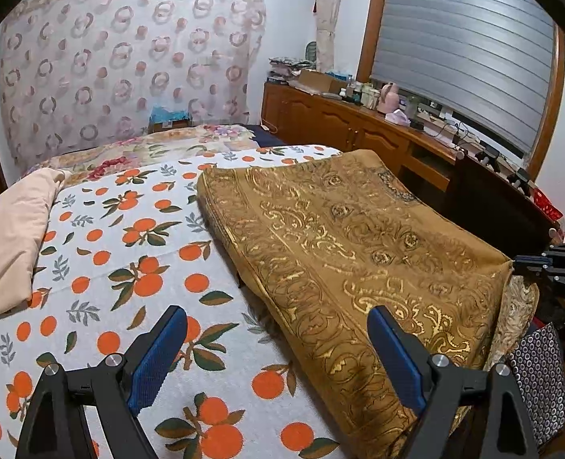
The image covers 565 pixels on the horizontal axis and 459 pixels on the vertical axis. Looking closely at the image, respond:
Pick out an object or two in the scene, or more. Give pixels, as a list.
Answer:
- beige pillow (1, 247)

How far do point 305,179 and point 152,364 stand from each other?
0.911 feet

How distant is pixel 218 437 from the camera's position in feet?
0.335

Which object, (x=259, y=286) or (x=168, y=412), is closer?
(x=168, y=412)

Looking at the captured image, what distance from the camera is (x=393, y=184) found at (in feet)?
1.050

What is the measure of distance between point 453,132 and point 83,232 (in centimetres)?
170.2

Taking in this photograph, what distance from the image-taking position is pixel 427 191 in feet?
4.033

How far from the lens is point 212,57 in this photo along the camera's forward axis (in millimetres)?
1576

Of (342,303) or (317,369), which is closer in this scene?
(317,369)

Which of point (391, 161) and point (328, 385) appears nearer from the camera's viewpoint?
point (328, 385)

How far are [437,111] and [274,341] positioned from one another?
178.3cm

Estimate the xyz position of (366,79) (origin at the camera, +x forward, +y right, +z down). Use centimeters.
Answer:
(164.0, 66.9, -120.1)

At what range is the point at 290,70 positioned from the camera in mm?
1728

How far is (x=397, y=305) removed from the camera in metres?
0.154

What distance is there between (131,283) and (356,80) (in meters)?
2.070

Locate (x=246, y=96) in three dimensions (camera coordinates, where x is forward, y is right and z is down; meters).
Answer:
(1.979, -0.307, -1.194)

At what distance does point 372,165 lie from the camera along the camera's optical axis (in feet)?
1.115

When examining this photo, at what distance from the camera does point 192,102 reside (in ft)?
5.678
